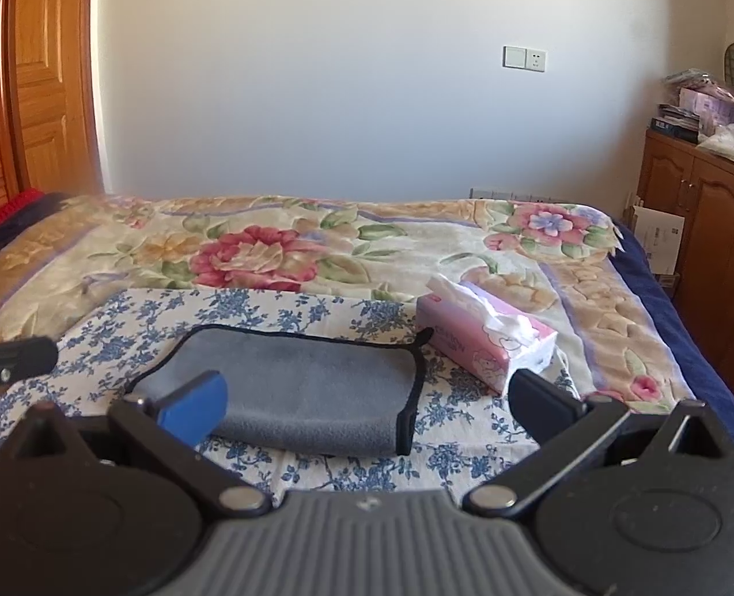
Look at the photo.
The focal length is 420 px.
Question: how far away is pixel 356,428 from the camera in this shot
Answer: Roughly 36.4 cm.

Question: Who's closer to the camera, pixel 464,224 or pixel 523,148?
Answer: Pixel 464,224 is closer to the camera.

Question: What distance is the wooden door near 44,67 from the camera at?
Answer: Roughly 120.5 cm from the viewpoint.

Question: What distance separates pixel 686,266 from the camera?
Answer: Roughly 119.2 cm.

Question: What's the depth of pixel 661,52 in this frame?
Answer: It's roughly 123.2 cm from the lens.

Question: How far does the camera sit from pixel 475,350?
Answer: I'd say 45.5 cm.

Question: From where this photo was taken, how far away is pixel 276,273?
Answer: Depth: 73.5 cm.

Question: distance from pixel 686,266 to the wooden door near 44,67?
Answer: I get 263.1 cm.

